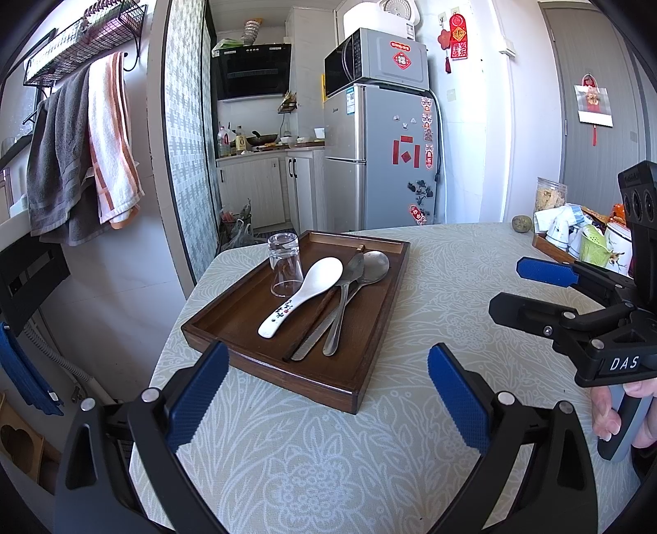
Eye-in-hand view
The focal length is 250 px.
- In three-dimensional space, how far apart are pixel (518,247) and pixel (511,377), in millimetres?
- 377 millimetres
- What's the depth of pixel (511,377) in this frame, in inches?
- 6.6 inches
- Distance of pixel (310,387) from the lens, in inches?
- 6.6 inches
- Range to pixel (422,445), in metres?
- 0.134 metres
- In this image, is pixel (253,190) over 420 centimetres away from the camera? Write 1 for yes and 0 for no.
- 0
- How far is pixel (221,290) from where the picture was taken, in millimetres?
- 328 millimetres
